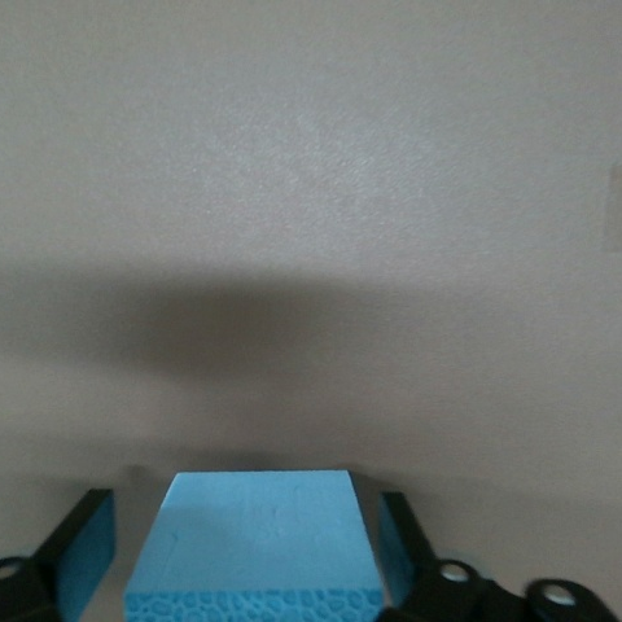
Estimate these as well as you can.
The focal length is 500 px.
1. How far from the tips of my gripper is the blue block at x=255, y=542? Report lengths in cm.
3.0
